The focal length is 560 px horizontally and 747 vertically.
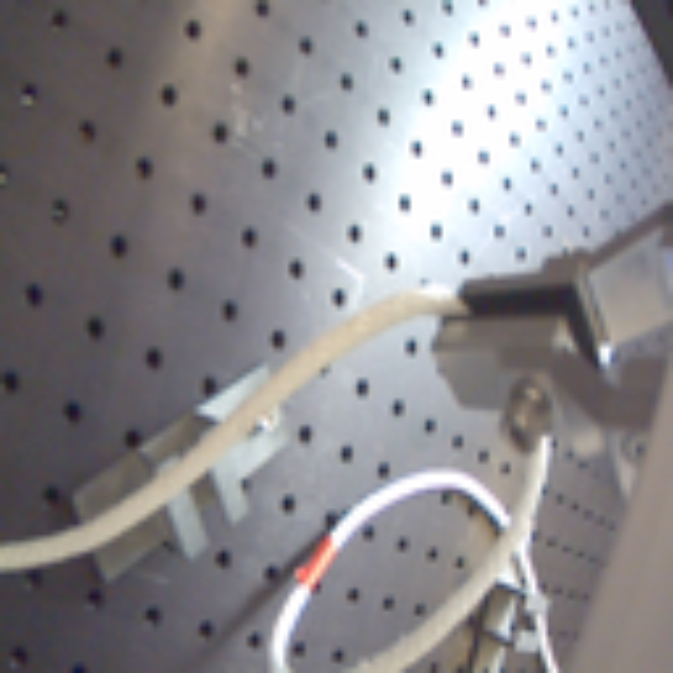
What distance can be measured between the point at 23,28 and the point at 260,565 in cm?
19.0

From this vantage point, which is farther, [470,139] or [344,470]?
[470,139]

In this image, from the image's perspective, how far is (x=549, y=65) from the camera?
0.358 metres

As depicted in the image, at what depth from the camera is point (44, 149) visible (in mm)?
176

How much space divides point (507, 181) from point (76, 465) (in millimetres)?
273

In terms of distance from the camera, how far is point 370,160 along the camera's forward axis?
0.264 m

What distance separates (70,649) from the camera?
0.183 meters

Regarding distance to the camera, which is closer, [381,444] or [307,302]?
[307,302]

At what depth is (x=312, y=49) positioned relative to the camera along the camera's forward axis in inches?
9.55

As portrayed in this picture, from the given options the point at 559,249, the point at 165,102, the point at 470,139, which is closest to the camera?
the point at 165,102

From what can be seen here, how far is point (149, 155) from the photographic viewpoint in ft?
0.656

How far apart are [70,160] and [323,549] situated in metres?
0.163

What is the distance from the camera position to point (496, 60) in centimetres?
32.2

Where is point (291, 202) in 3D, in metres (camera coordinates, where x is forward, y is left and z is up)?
(0.238, 0.022, 0.045)

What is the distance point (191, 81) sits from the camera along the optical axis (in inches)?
8.22

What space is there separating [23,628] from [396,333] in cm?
19.7

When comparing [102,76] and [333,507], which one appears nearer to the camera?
[102,76]

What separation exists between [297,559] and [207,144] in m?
0.142

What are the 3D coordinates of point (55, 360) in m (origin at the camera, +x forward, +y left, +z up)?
(0.181, 0.103, -0.005)

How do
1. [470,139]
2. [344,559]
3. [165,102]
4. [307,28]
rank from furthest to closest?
[470,139] → [344,559] → [307,28] → [165,102]

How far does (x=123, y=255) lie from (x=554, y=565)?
0.331 metres

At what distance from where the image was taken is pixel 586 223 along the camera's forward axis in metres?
0.388

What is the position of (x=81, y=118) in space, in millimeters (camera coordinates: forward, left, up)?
(183, 96, 62)
